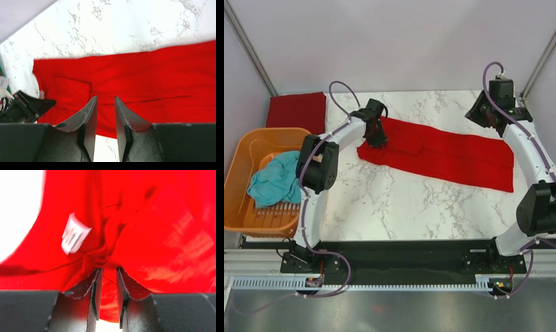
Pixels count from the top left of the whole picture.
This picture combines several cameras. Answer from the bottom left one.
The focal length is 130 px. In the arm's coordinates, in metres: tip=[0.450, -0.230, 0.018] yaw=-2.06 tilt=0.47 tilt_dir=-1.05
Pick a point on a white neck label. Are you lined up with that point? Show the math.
White neck label: at (75, 234)
Going straight down, the gripper lands at: (108, 268)
Gap right in the picture ≈ -0.031 m
Gap up in the picture ≈ 0.046 m
Picture right, in the arm's axes = (cos(yaw), sin(yaw)) = (cos(-2.06), sin(-2.06)) = (-0.470, -0.883)
Picture up, in the arm's axes = (-sin(yaw), cos(yaw)) = (0.883, -0.470)
Move = gap right × picture right + gap up × picture up = -0.031 × (-0.470, -0.883) + 0.046 × (0.883, -0.470) = (0.055, 0.006) m
Goal = tip + move = (0.450, -0.230) + (0.055, 0.006) = (0.505, -0.224) m
Length of the move = √(0.055² + 0.006²) = 0.055 m
Lined up (within 0.02 m)? 0.055 ≥ 0.02, so no
